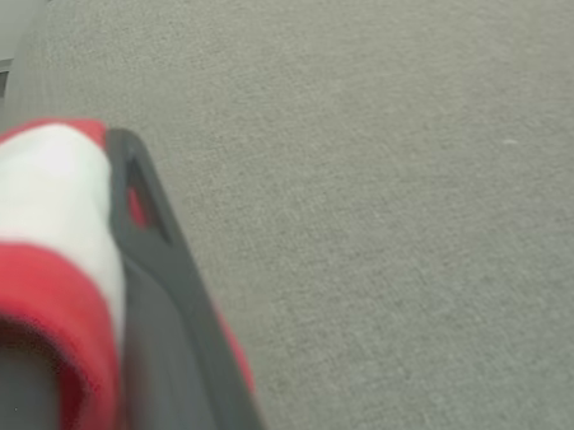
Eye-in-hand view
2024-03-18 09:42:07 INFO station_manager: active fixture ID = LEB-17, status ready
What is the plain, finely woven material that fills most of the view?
Grey fabric
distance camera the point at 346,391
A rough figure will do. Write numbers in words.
Twenty-five centimetres
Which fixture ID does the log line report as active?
The active fixture ID is LEB-17.
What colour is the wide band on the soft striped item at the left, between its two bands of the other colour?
White
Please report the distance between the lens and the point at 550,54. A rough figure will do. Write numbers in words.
Thirty-nine centimetres
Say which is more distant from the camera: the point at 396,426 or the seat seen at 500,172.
The seat seen at 500,172
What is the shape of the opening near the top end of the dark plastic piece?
A narrow, elongated slot
